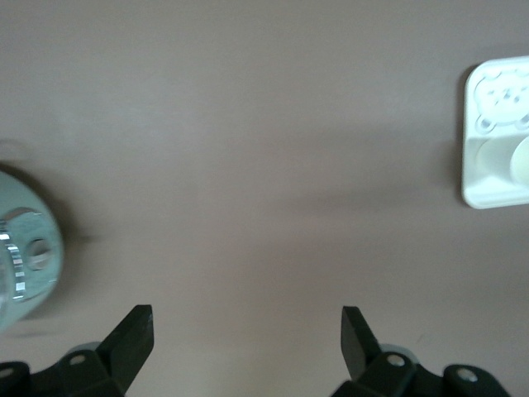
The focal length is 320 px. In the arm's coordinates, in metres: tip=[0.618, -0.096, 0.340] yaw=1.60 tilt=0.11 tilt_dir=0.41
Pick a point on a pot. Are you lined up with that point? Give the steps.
Pot: at (25, 257)
Spot straight below the gripper: (251, 200)
Error right in the image ≈ -0.283 m
Error up in the image ≈ -0.045 m
Image right, in the arm's axes = (cos(yaw), sin(yaw)) = (cos(1.60), sin(1.60)) = (-0.029, 1.000)
Image up, in the arm's axes = (-sin(yaw), cos(yaw)) = (-1.000, -0.029)
Move = error right * image right + error up * image up = -0.283 * (-0.029, 1.000) + (-0.045) * (-1.000, -0.029) = (0.053, -0.282) m
Target = tip + move = (0.618, -0.096) + (0.053, -0.282) = (0.671, -0.378) m
Distance to move = sqrt(0.053^2 + (-0.282)^2) = 0.287 m
Lined up (within 0.02 m)? 0.287 >= 0.02, so no
